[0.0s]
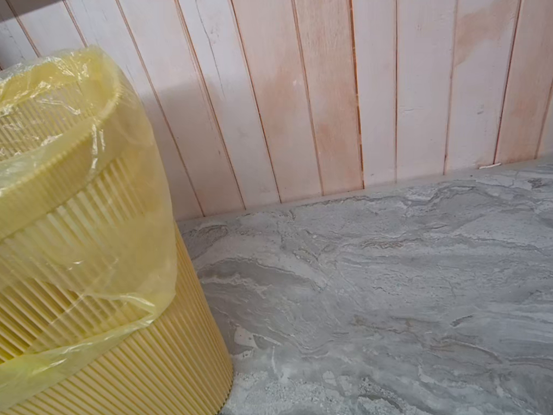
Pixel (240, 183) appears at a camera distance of 24 in.
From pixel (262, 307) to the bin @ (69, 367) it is 11 in.
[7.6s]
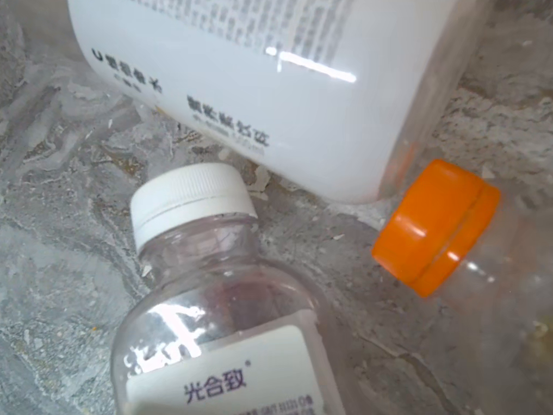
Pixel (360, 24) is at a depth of 3 in.
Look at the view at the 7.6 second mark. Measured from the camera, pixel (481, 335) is 5 in away.
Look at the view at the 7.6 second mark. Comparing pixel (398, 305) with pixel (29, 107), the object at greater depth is pixel (29, 107).
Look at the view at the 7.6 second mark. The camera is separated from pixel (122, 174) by 6 in.
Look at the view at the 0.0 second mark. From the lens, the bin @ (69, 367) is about 8 in away.
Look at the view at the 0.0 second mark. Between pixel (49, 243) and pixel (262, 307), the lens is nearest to pixel (49, 243).
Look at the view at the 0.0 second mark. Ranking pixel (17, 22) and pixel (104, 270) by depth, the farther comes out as pixel (17, 22).
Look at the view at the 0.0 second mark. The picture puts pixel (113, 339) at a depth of 9 in.
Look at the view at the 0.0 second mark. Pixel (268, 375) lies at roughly 15 in from the camera.
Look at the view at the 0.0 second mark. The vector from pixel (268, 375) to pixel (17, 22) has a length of 21 in.
